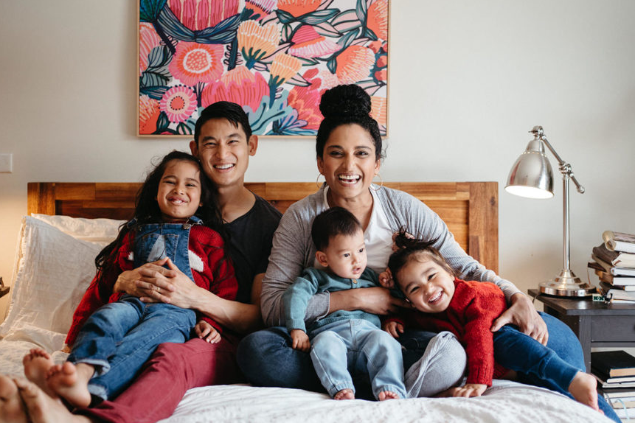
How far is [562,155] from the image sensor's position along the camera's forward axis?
2356mm

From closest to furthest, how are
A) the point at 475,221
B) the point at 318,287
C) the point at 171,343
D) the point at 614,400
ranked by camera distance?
the point at 171,343
the point at 318,287
the point at 614,400
the point at 475,221

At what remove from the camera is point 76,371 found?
93 centimetres

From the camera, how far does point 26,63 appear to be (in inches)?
91.0

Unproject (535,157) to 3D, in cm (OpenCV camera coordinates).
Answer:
(83, -21, 192)

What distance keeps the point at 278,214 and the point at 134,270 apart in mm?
591

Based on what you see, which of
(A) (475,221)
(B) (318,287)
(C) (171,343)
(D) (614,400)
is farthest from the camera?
(A) (475,221)

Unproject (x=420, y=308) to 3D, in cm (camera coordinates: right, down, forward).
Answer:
(30, 28, 145)

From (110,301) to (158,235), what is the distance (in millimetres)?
255

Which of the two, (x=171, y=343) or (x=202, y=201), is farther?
(x=202, y=201)

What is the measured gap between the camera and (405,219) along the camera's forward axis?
1.68 metres

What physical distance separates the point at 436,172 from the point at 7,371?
1.83 metres

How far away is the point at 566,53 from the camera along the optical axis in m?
2.35

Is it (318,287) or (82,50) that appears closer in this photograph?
(318,287)

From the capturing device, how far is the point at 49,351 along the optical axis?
1.61 m

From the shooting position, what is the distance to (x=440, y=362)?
4.12 feet

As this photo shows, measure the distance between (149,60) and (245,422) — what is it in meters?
1.84

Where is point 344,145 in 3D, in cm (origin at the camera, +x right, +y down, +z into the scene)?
(8, -21, 158)

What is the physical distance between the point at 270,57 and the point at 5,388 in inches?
71.4

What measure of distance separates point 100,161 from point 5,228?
57 centimetres

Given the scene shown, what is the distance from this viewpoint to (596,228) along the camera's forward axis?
7.79ft

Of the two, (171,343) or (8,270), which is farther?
(8,270)

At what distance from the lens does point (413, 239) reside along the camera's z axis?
1.60 meters
